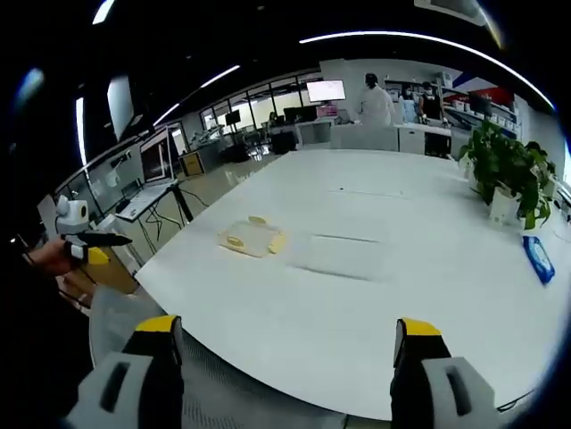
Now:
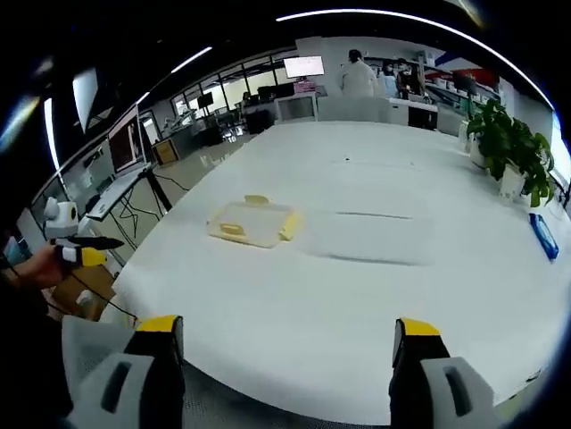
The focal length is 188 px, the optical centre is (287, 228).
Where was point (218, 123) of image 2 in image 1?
[244, 141]
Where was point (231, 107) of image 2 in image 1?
[258, 126]
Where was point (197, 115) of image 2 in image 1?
[225, 131]
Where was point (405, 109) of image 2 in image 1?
[421, 135]
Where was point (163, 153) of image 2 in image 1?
[190, 165]
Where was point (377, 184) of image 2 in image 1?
[360, 212]
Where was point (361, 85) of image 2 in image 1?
[378, 111]
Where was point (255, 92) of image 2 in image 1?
[281, 113]
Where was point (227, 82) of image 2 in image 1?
[254, 100]
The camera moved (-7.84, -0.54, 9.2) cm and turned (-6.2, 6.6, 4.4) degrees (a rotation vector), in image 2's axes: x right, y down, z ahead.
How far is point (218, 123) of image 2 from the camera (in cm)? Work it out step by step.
In image 1: (244, 141)
Lens distortion: too large to triangulate
Depth ~ 416.0 cm
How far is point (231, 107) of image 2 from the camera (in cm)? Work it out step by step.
In image 1: (258, 126)
Lens distortion: too large to triangulate
Depth ~ 443.0 cm
